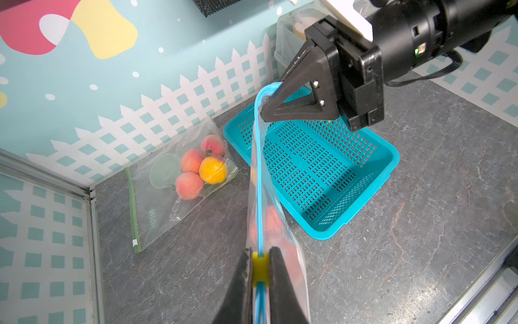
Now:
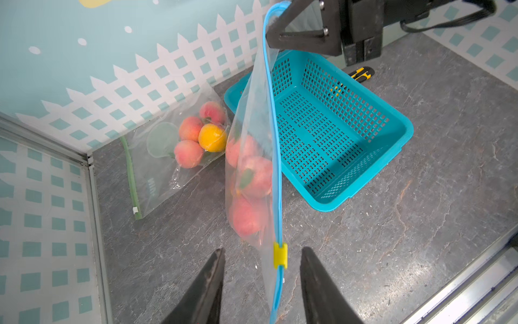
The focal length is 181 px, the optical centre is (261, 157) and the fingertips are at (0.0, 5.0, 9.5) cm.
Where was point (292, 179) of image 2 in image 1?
[289, 207]
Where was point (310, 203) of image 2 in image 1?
[307, 231]
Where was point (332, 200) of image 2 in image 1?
[329, 227]
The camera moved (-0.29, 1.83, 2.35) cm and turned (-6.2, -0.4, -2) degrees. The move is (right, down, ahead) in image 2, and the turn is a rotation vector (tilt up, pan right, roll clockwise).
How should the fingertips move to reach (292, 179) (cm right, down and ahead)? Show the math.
In image 1: (289, 207)
Lens distortion: small
Without the rotation = (289, 207) rotated by (6.2, 0.4, 2) degrees = (288, 187)
Parallax in y = 187 - 179 = 8 px, too small to triangulate
Depth by eye ≈ 34.1 cm
Right of the camera ≈ 5.9 cm
Down from the camera ≈ 4.0 cm
From the fingertips = (right, down, depth) - fingertips = (5.9, 4.0, 34.1) - (0.0, 5.0, 9.5) = (5.9, -1.0, 24.6) cm
Between the fingers? no
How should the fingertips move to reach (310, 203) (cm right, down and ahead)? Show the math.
In image 1: (307, 231)
Lens distortion: small
Without the rotation = (307, 231) rotated by (6.2, 0.4, 2) degrees = (304, 211)
Parallax in y = 211 - 203 = 8 px, too small to triangulate
Depth by eye ≈ 31.9 cm
Right of the camera ≈ 8.6 cm
Down from the camera ≈ 7.6 cm
From the fingertips = (right, down, depth) - fingertips = (8.6, 7.6, 31.9) - (0.0, 5.0, 9.5) = (8.6, 2.6, 22.4) cm
Between the fingers? no
